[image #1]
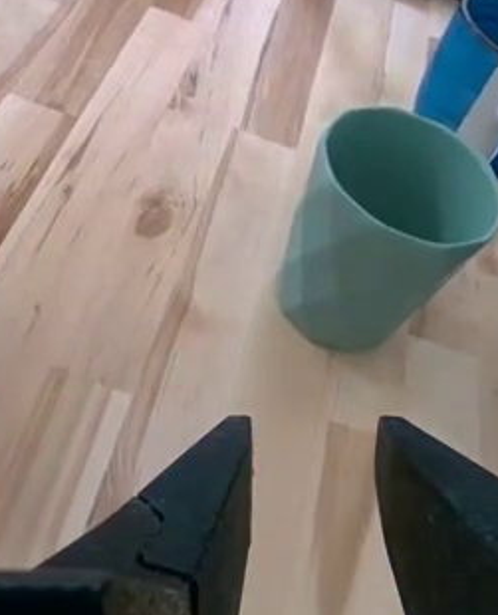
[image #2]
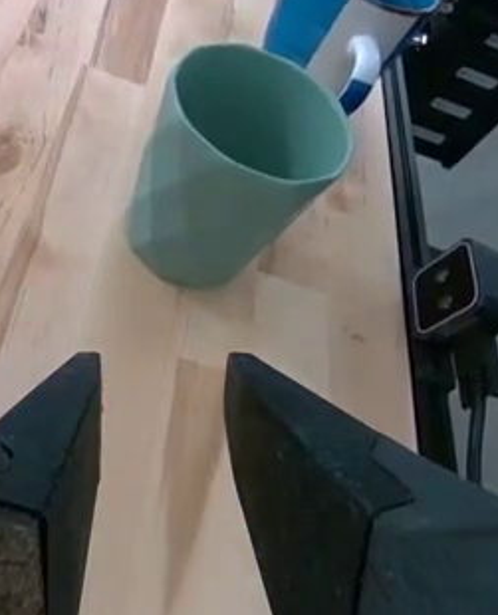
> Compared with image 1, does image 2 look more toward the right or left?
right
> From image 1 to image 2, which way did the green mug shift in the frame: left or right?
left
